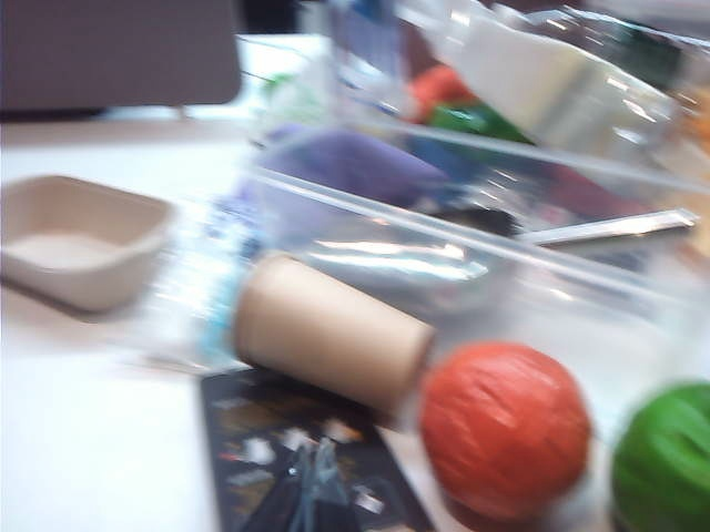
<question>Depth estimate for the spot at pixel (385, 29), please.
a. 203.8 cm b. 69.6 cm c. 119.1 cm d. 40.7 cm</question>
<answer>d. 40.7 cm</answer>
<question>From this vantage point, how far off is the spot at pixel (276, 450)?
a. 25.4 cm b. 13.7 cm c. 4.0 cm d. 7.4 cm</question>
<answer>a. 25.4 cm</answer>
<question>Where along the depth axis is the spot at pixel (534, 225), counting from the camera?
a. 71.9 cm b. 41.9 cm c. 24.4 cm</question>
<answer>b. 41.9 cm</answer>
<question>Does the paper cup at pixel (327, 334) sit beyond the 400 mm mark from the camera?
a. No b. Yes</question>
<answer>a. No</answer>
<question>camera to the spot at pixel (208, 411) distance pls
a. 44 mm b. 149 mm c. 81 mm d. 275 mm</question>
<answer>d. 275 mm</answer>
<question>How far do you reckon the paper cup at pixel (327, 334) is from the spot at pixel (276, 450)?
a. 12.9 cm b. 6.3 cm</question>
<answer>b. 6.3 cm</answer>
